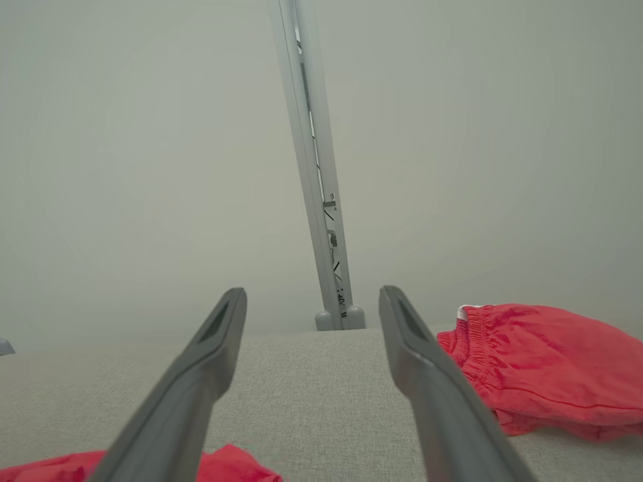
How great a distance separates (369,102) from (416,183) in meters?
0.17

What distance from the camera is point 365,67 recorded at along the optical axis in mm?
603

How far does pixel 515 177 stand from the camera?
62.8 cm

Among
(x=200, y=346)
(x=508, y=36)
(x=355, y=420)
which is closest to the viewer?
(x=200, y=346)

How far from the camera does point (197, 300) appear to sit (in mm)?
770

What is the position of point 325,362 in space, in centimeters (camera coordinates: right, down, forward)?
(0.5, 14.3, 37.6)

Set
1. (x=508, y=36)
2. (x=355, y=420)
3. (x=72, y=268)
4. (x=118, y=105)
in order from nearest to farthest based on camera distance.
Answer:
(x=355, y=420) < (x=508, y=36) < (x=118, y=105) < (x=72, y=268)

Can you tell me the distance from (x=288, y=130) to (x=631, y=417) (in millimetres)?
607

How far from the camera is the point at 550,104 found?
587 millimetres

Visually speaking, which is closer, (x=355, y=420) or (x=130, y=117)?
(x=355, y=420)

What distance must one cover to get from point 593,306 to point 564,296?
67mm

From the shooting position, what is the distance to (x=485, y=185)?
638 millimetres

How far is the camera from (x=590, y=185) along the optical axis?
2.022 ft

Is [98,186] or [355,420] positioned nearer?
[355,420]

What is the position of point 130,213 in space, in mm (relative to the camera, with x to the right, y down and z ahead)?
(-425, -60, 720)

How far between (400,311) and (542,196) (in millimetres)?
673

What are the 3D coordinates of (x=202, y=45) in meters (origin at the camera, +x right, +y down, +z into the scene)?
(-0.216, -0.353, 0.610)

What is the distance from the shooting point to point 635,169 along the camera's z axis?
598mm

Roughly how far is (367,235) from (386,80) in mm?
287

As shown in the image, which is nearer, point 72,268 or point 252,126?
point 252,126

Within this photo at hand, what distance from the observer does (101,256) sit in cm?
75.8

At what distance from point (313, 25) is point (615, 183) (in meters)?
0.61

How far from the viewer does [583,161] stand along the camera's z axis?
23.85 inches
